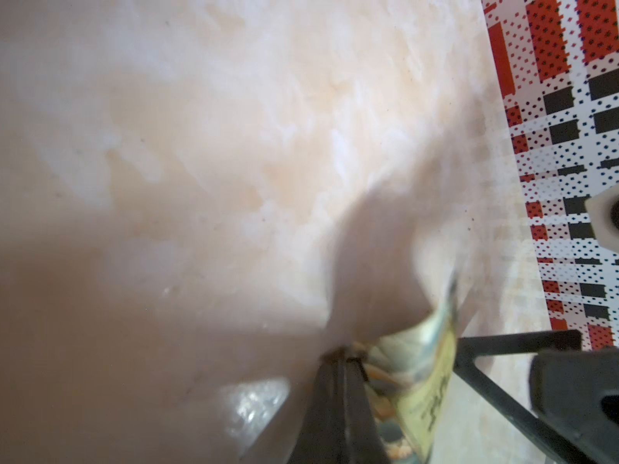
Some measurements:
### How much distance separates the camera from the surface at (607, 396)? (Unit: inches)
The depth is 2.6 inches.

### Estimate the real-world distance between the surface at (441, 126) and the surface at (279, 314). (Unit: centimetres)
approx 14.3 centimetres

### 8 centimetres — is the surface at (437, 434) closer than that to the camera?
no

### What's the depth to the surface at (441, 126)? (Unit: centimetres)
I'd say 15.4 centimetres.

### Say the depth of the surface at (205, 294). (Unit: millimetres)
Estimated at 79 millimetres.

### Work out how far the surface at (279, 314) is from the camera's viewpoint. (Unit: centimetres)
I'd estimate 9.1 centimetres.

